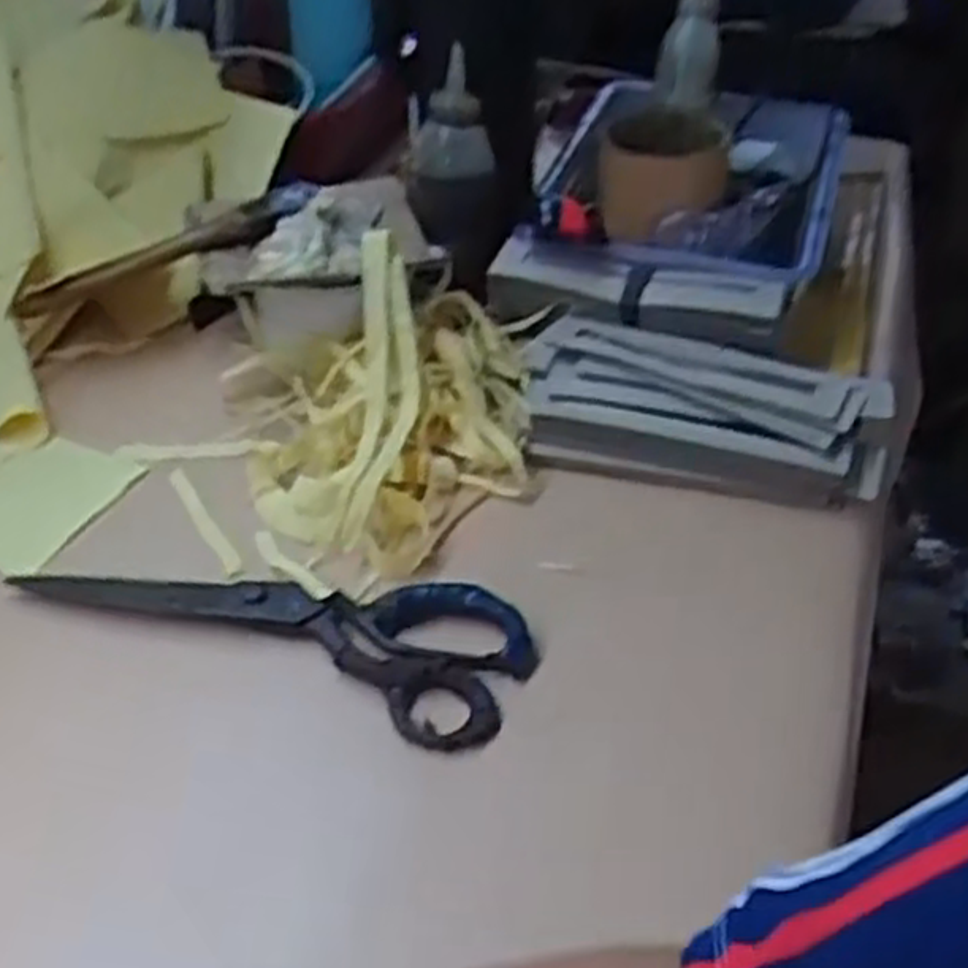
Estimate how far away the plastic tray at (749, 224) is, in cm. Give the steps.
Edges: (544, 176), (831, 212)
Physical span parallel to the image plane ≈ 18.1 cm
Apparent span = √((831 - 544)² + (212 - 176)²) = 289 px
Focal length ≈ 1170 px
Distance = focal length · physical span / apparent span = 1170 · 18.1 / 289 = 73.3 cm
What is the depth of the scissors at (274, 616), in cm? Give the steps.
Edges: (20, 590), (499, 596)
Physical span parallel to the image plane ≈ 21.0 cm
Apparent span = √((499 - 20)² + (596 - 590)²) = 479 px
Distance = focal length · physical span / apparent span = 1170 · 21.0 / 479 = 51.3 cm
